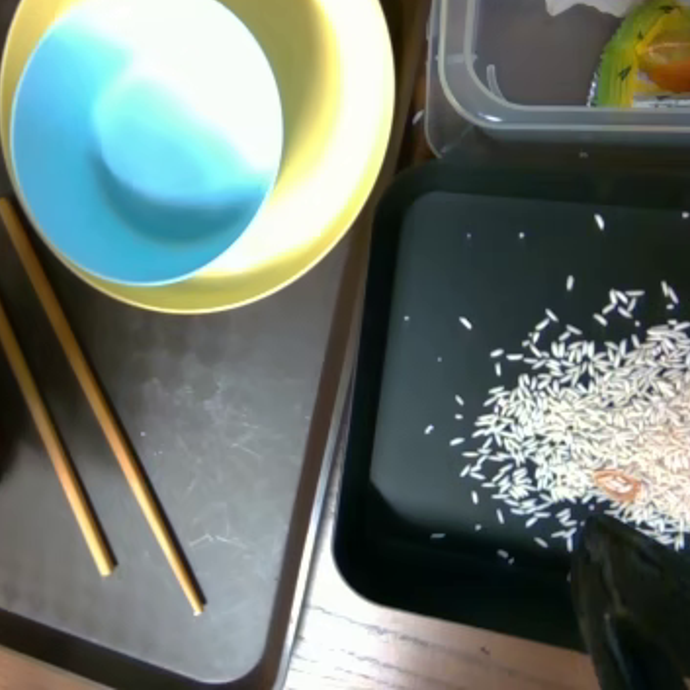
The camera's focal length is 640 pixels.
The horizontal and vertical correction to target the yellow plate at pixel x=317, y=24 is 0.027 meters right and 0.080 meters up.
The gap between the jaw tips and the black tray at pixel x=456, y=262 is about 0.213 meters.
